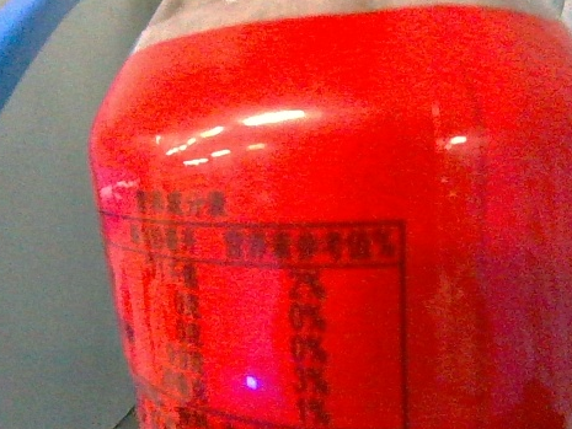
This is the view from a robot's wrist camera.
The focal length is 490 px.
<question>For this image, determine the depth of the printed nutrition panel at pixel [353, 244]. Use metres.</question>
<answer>0.06 m.</answer>
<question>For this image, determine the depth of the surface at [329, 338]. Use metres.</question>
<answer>0.06 m.</answer>
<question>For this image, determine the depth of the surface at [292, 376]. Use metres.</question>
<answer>0.06 m.</answer>
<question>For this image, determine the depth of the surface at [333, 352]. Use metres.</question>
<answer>0.06 m.</answer>
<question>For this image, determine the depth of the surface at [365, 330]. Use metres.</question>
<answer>0.06 m.</answer>
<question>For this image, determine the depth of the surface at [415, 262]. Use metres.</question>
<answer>0.06 m.</answer>
